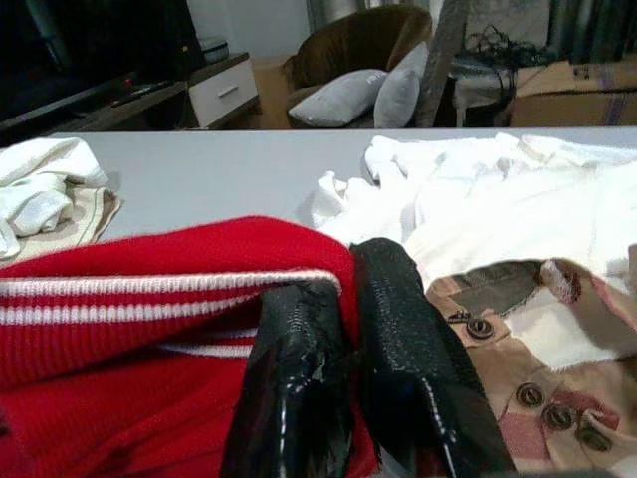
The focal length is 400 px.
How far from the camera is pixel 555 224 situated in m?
0.254

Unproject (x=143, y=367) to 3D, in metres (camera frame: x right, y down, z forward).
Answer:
(-0.043, 0.032, 0.095)

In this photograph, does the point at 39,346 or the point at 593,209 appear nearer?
the point at 39,346

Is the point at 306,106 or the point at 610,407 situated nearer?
the point at 610,407

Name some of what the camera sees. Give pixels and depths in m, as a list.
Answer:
- beige buttoned garment (518, 348): 0.171 m
- white-striped red hem (168, 298): 0.081 m

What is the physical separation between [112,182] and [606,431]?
0.720 m

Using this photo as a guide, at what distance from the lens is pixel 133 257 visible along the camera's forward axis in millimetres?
85

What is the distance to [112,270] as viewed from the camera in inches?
3.35

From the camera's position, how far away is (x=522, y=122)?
1.086 m

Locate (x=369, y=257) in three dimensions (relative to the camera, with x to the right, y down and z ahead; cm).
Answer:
(1.0, 0.5, 8.1)

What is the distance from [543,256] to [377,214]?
0.549 feet

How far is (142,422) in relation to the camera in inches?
3.82

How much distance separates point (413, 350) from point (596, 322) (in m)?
0.161

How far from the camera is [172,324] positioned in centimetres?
8.3

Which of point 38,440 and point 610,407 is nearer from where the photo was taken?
point 38,440

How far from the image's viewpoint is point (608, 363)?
0.169m

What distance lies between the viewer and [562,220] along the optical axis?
0.847ft

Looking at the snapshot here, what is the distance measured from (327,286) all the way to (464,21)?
1.275m
